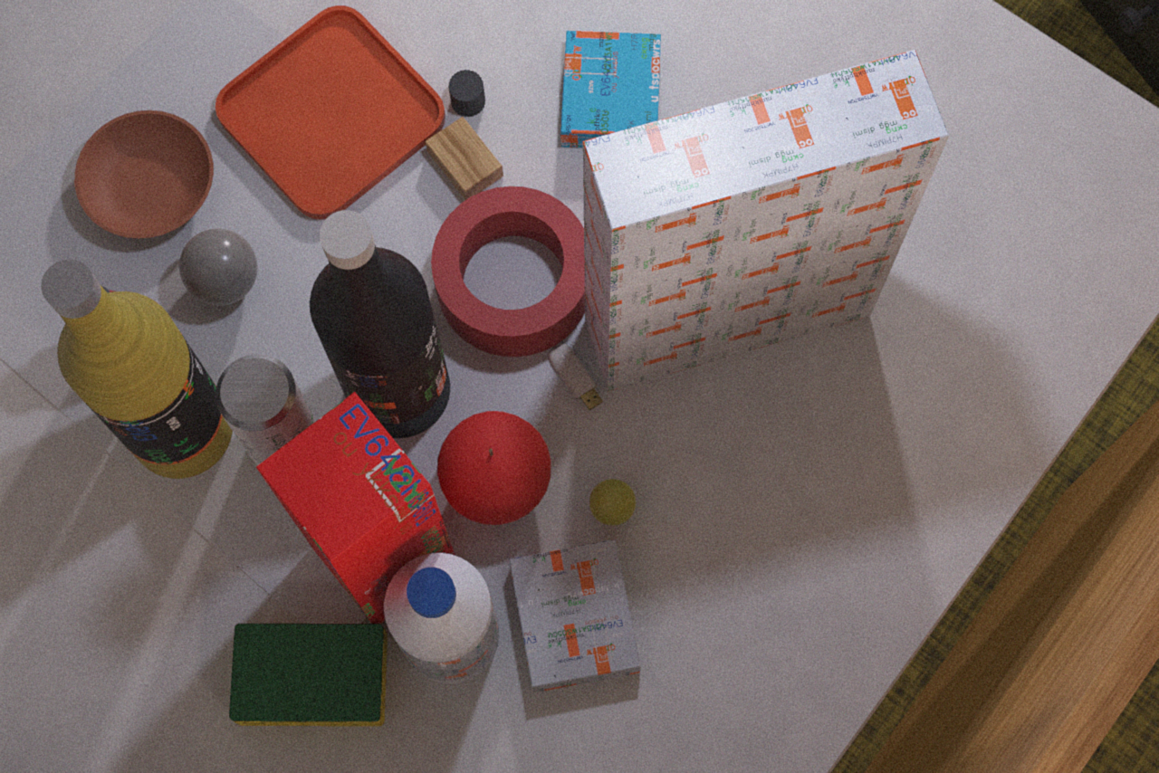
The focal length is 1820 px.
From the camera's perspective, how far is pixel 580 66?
138.3cm

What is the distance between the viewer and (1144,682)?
2.118m

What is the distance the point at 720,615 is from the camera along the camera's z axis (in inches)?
50.60

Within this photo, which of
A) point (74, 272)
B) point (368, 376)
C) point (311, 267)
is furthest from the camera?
point (311, 267)

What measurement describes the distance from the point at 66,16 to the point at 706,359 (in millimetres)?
573

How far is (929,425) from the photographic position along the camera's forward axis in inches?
52.18

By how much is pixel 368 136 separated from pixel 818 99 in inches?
17.72

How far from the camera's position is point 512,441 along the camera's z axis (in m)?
1.249

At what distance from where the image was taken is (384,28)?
1.424 m

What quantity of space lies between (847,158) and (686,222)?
99mm

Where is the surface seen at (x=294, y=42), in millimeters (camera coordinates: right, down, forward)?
(-221, -268, 1415)

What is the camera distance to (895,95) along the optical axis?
3.471 feet

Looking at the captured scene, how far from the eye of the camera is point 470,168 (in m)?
1.366

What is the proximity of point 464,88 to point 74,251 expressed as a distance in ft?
1.042

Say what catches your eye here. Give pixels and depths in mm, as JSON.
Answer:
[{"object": "can", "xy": [262, 405], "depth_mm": 1193}, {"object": "ball", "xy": [218, 267], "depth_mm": 1307}]

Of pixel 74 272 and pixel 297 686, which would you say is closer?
pixel 74 272

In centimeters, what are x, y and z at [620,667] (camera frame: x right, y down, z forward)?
(2.8, 19.2, 124.6)

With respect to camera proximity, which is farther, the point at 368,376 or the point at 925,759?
the point at 925,759
